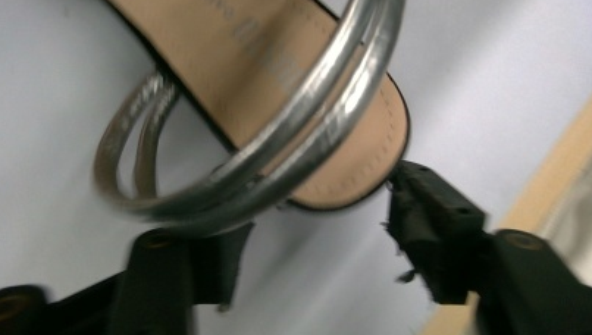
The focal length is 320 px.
I want to know how far the point at (x=13, y=218) is from the camera. (Unit: cm) Use a full sentence.

From the viewpoint of this photo, the point at (x=13, y=218) is 12.8 cm away.

Given the silver ankle strap at (x=276, y=140) and the point at (x=419, y=197), return the one closer to the camera. Use a full sentence.

In the comparison between the silver ankle strap at (x=276, y=140) and the point at (x=419, y=197), the closer to the camera is the silver ankle strap at (x=276, y=140).

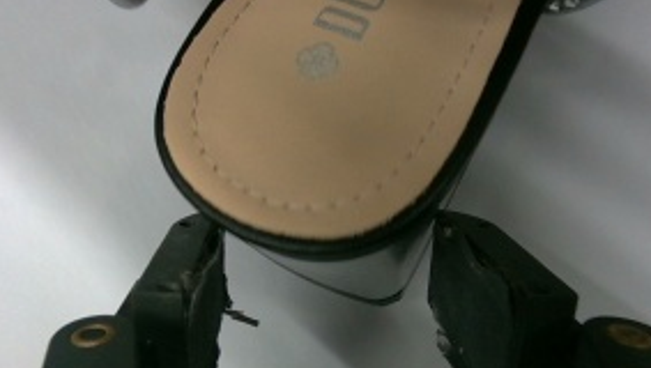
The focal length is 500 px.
I want to know how far the point at (x=357, y=313) is from the camera. (Unit: cm) Use a full sentence.

From the viewpoint of this photo, the point at (x=357, y=313) is 13.3 cm away.

Given the point at (x=523, y=346) and the tan insole at (x=350, y=88), return the one closer to the camera. Use a full sentence.

In the comparison between the point at (x=523, y=346) and the tan insole at (x=350, y=88), the closer to the camera is the point at (x=523, y=346).

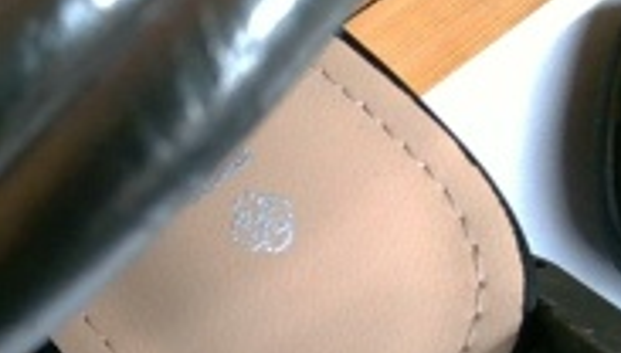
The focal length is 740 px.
I want to know how far the small round silver stamp at (x=262, y=222) is from the camera. (Unit: cm) Use a full sentence.

From the viewpoint of this photo, the small round silver stamp at (x=262, y=222) is 7.7 cm away.

Given the insole at (x=303, y=307) and the point at (x=507, y=49), return the one closer to the camera. Use a full sentence.

In the comparison between the insole at (x=303, y=307) and the point at (x=507, y=49), the closer to the camera is the insole at (x=303, y=307).

